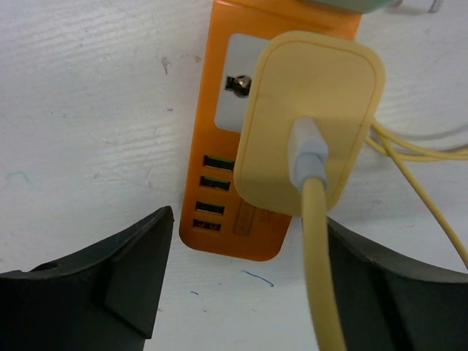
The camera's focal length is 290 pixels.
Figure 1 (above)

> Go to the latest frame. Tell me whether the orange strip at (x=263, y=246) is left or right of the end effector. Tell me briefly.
That's right.
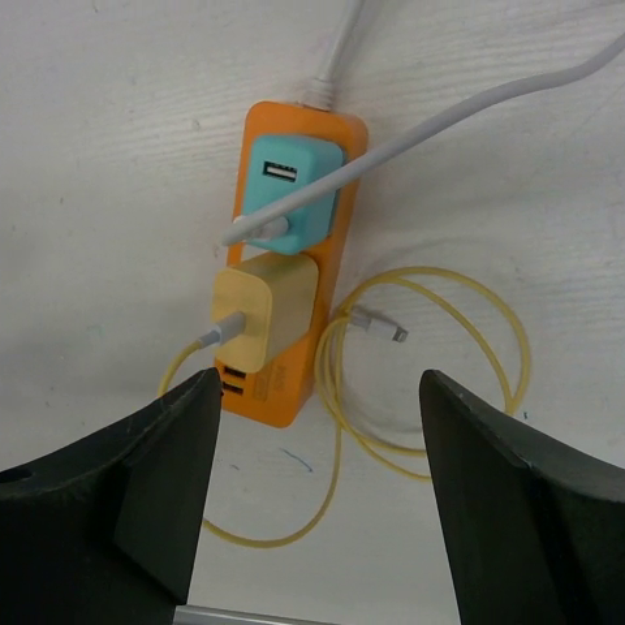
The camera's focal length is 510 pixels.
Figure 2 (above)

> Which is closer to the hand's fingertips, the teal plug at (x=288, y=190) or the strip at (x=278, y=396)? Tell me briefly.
closer: the teal plug
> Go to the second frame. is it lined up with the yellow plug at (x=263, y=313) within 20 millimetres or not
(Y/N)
N.
